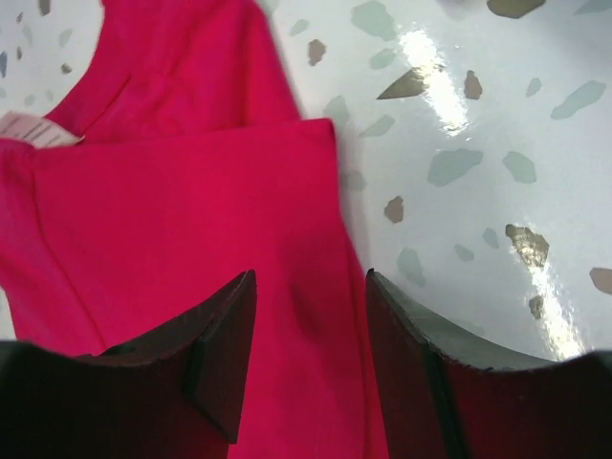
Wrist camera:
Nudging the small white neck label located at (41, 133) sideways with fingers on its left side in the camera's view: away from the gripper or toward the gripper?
toward the gripper
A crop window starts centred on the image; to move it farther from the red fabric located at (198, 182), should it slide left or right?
right
